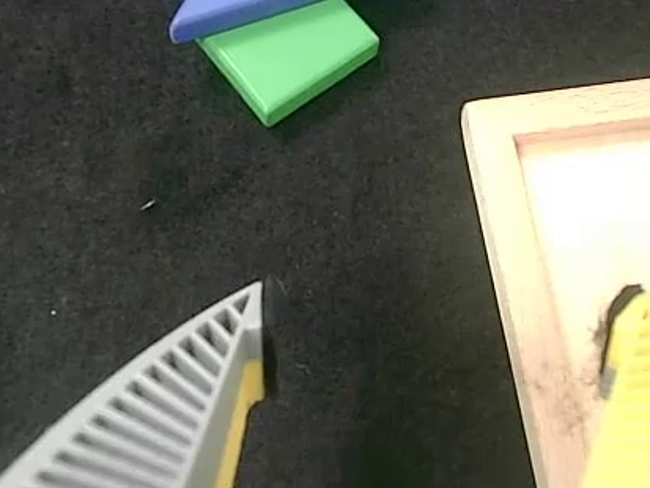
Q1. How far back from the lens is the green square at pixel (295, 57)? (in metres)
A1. roughly 0.170 metres

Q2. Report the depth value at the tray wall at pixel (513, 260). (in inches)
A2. roughly 6.4 inches

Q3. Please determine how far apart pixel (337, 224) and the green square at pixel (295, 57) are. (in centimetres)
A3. roughly 4.2 centimetres

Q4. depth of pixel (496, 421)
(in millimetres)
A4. roughly 158 millimetres

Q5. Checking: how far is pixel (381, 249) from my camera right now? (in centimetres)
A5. roughly 16.7 centimetres

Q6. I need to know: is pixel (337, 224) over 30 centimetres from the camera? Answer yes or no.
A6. no

